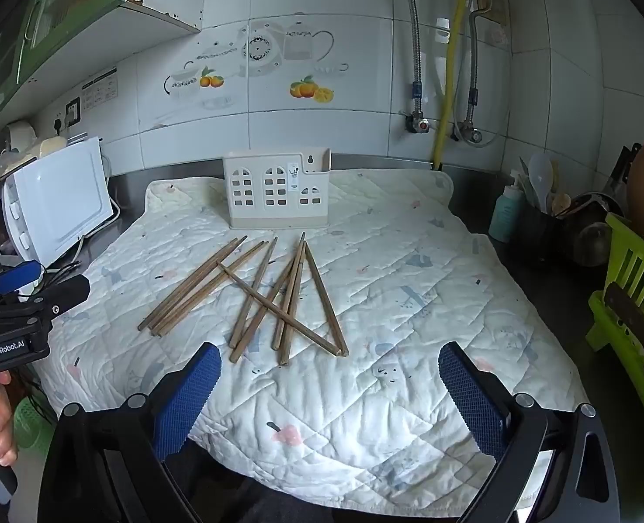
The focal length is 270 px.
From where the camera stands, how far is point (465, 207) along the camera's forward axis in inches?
24.60

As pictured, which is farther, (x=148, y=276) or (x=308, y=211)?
(x=308, y=211)

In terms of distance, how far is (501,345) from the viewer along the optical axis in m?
0.25

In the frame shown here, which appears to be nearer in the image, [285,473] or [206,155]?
[285,473]

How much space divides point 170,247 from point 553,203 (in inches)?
29.79

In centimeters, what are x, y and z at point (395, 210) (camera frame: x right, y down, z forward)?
(16.5, -11.7, 58.8)

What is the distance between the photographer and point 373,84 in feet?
1.68

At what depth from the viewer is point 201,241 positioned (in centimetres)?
45.9

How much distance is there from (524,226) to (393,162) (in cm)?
33.0

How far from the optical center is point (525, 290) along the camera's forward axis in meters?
0.34

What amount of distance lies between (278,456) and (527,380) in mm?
264

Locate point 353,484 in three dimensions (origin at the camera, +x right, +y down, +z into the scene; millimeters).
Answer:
(30, 217, 193)

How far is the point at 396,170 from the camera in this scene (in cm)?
58.4

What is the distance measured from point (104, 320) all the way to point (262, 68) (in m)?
0.59

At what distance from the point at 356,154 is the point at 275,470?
62.2cm

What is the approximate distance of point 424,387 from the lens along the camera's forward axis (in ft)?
0.70

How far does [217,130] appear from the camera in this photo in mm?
574

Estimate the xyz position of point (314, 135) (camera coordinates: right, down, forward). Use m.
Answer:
(-0.018, -0.297, 0.583)

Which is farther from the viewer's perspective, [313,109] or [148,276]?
[313,109]

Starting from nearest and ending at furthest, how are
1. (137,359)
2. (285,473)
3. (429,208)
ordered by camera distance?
(285,473) → (137,359) → (429,208)

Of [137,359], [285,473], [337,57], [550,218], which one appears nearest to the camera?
[285,473]

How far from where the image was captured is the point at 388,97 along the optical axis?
0.53 metres

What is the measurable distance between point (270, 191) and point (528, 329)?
461 mm
